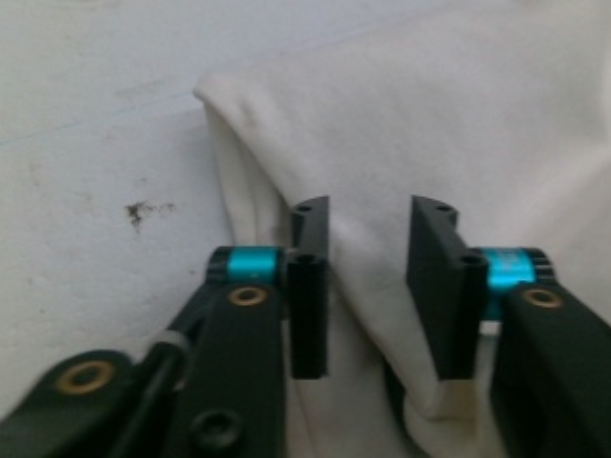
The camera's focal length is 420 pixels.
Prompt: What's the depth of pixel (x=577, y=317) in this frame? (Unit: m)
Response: 0.065 metres

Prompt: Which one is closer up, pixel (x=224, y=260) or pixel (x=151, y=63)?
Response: pixel (x=224, y=260)

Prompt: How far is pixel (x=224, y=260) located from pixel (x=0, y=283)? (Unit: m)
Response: 0.066 metres

